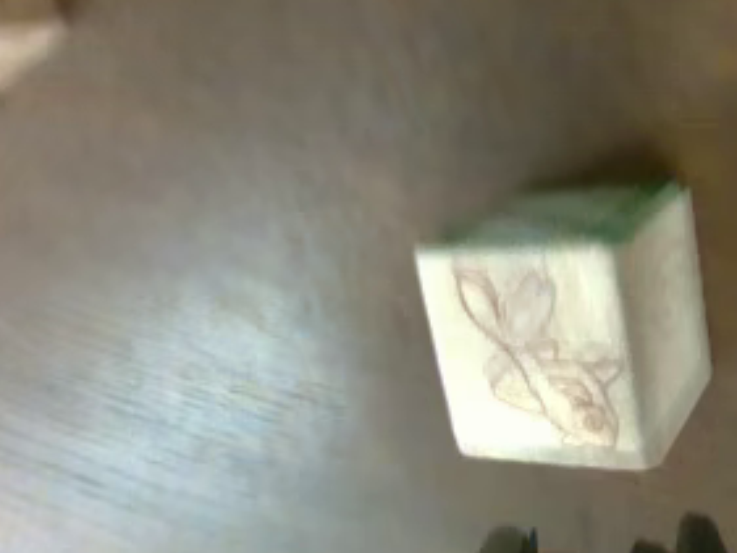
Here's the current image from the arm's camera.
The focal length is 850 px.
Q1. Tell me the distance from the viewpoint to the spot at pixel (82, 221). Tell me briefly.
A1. Close to 7.7 inches.

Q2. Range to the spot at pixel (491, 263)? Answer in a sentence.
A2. It's 4.1 inches away.

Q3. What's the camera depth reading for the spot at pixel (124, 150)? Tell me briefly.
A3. Estimated at 7.2 inches.

